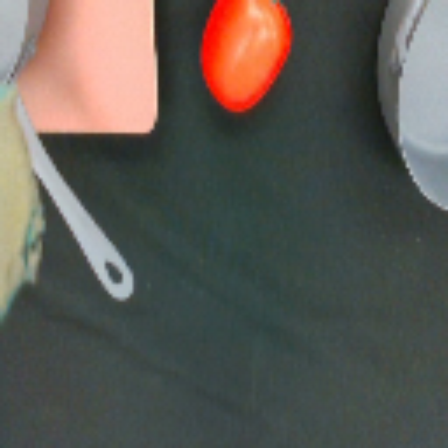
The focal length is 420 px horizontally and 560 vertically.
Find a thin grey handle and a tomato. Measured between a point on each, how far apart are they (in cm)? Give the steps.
Thin grey handle: pixel (78, 218), depth ≈ 23.1 cm
Tomato: pixel (243, 50), depth ≈ 25.1 cm
Gap in the image plane ≈ 11.6 cm
Depth gap = 25.1 - 23.1 = 2.0 cm
Straight-line distance = sqrt(gap in the image plane^2 + depth gap^2) = sqrt(11.6^2 + 2.0^2) = 11.8 cm
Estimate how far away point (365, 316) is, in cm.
36.1
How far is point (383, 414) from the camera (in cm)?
39.5
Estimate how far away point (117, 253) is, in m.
0.240
